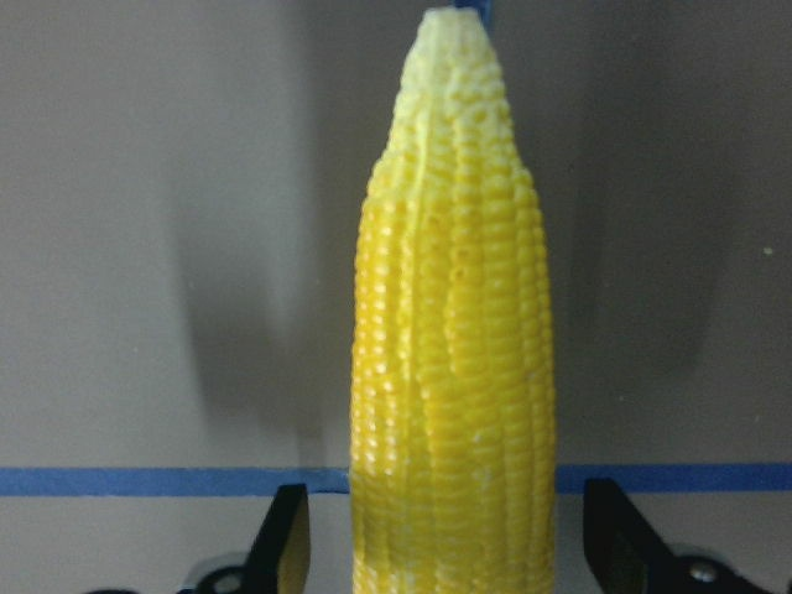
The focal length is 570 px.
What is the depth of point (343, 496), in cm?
17.7
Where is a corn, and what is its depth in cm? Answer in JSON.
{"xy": [452, 469], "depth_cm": 11.8}
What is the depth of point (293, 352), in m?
0.16
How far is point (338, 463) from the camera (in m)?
0.17
